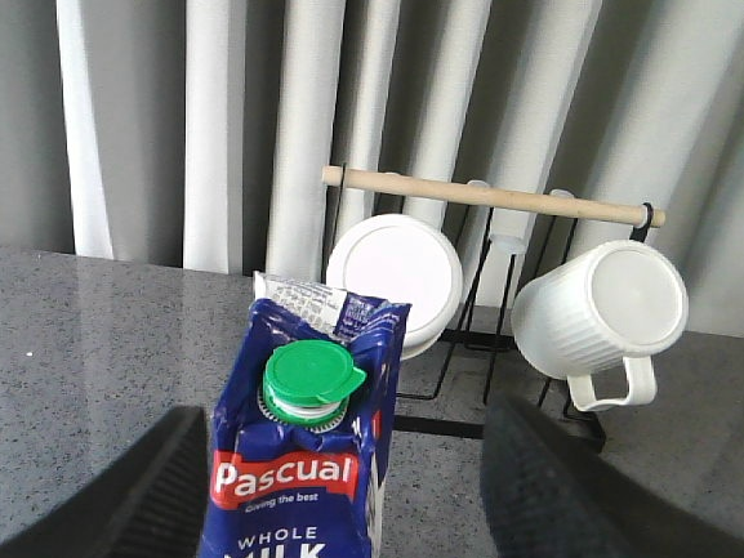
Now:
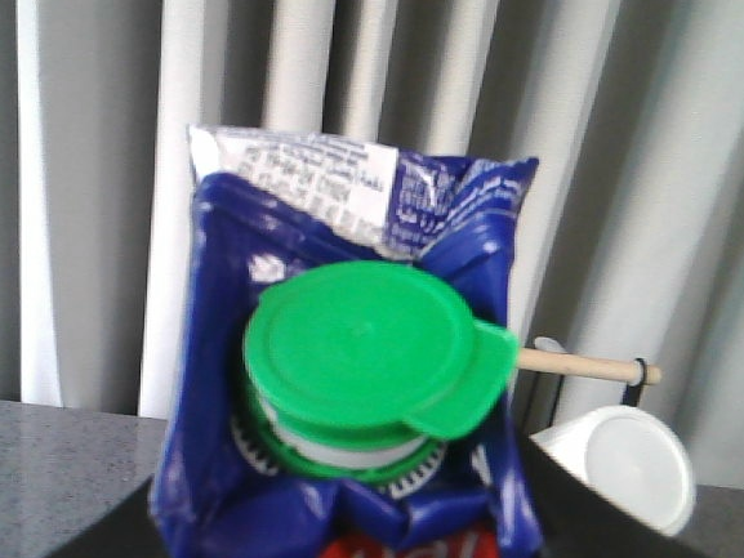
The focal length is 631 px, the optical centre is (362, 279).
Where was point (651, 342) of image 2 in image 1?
[663, 197]
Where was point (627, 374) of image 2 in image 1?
[634, 217]
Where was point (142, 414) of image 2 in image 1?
[187, 267]
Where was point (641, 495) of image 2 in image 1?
[639, 315]
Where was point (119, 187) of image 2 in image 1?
[156, 47]
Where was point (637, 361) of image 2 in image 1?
[645, 206]
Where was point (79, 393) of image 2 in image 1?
[129, 249]
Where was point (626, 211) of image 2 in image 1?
[648, 68]
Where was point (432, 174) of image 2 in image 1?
moved
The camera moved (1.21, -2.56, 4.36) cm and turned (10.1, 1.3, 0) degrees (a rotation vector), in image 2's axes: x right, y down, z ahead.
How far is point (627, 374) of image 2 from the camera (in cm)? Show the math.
Same point in image 1: (634, 217)
Lens distortion: small
With the camera's turn undone = (634, 217) rotated by (-10.1, -1.3, 0) degrees = (617, 329)
Shift in y = 329 − 374 = -45 px
Pixels from centre = 329 − 279 = 50 px
Depth = (focal length × move down − pixels from centre × move ahead) / shift = (631 × (-2.56) − 50 × 4.36) / (-45) = (-1615.36 − 218) / (-45) = -1833.36 / (-45) = 40.7 cm
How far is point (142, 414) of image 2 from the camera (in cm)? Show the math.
Same point in image 1: (187, 267)
Lens distortion: small
With the camera's turn undone = (187, 267) rotated by (-10.1, -1.3, 0) degrees = (169, 379)
Shift in y = 379 − 414 = -35 px
Pixels from centre = 379 − 279 = 100 px
Depth = (focal length × move down − pixels from centre × move ahead) / shift = (631 × (-2.56) − 100 × 4.36) / (-35) = (-1615.36 − 436) / (-35) = -2051.36 / (-35) = 58.6 cm
